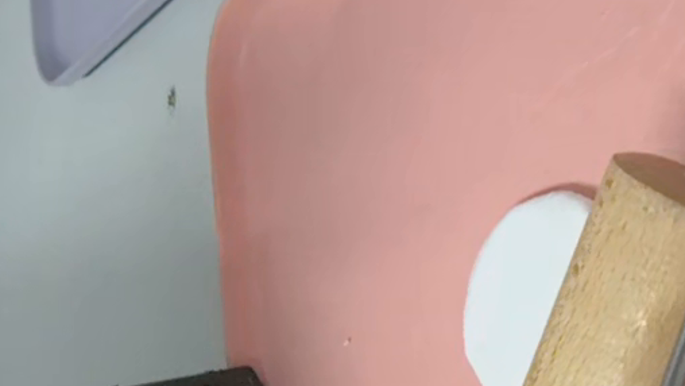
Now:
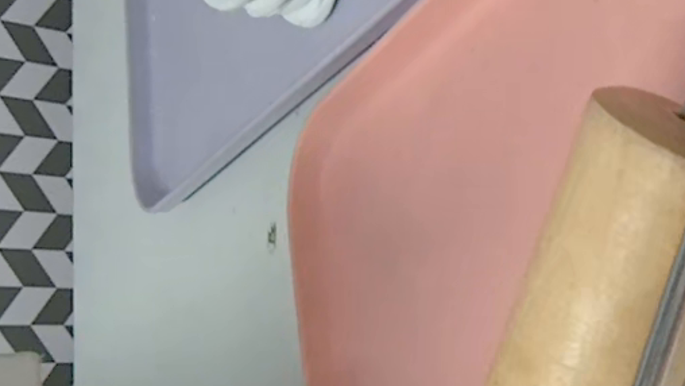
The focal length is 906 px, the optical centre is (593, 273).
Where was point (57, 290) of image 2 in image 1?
out of view
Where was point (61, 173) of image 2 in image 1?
out of view
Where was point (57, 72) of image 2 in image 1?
out of view
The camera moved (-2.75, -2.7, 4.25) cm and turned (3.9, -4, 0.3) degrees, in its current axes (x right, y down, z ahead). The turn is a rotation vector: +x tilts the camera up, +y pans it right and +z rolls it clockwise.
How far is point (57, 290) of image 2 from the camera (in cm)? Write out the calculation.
In image 1: out of view, so can't triangulate
Depth ≈ 66.6 cm
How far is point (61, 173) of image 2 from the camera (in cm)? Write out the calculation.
In image 1: out of view, so can't triangulate
Depth ≈ 67.1 cm
